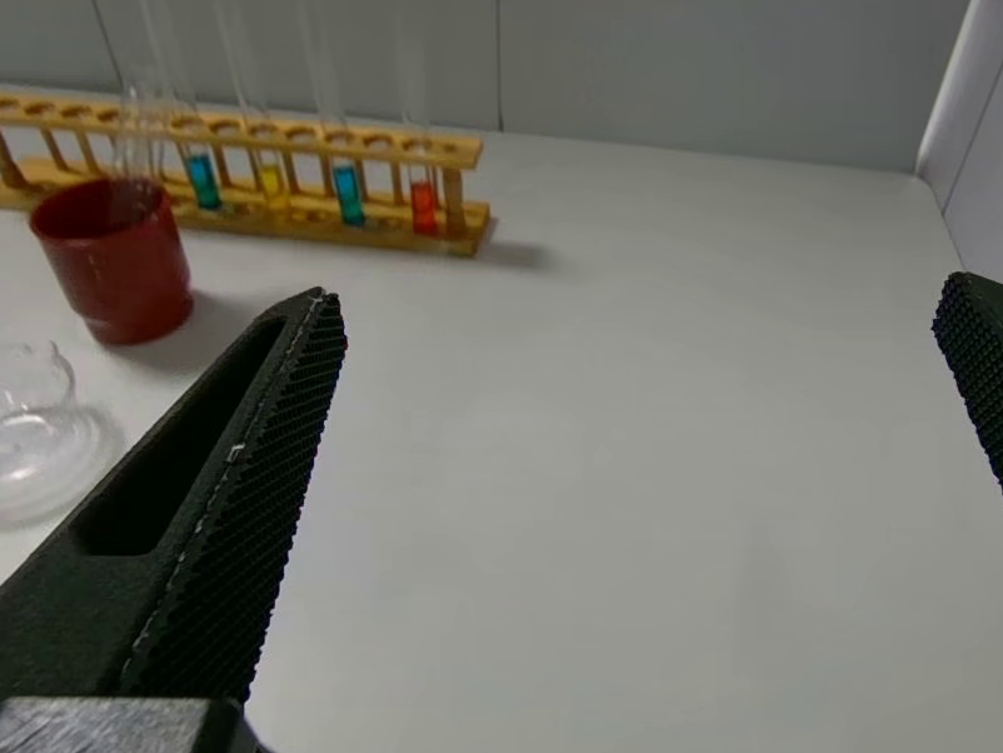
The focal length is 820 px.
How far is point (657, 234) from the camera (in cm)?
67.9
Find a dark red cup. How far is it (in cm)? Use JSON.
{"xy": [118, 250], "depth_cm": 49.6}
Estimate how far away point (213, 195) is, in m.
0.646
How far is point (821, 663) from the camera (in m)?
0.395
